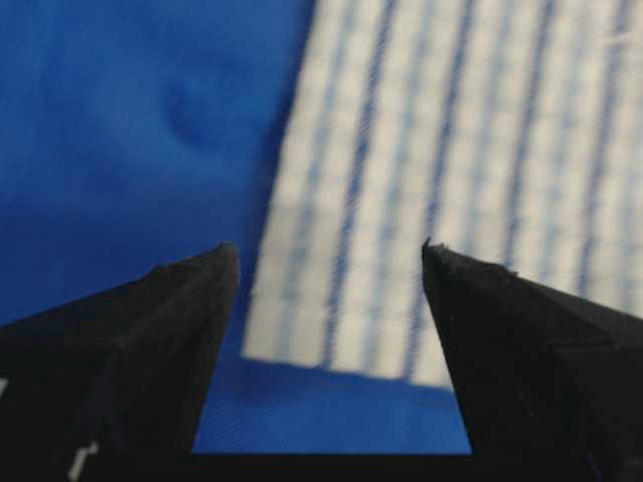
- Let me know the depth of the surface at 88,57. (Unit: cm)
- approximately 19.6 centimetres
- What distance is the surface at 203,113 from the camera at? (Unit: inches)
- approximately 7.8 inches
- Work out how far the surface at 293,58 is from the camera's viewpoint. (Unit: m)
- approximately 0.205 metres
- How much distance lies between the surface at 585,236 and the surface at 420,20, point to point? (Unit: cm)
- approximately 9.1 centimetres
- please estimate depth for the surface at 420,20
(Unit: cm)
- approximately 21.1 centimetres
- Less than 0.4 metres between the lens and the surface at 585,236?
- yes
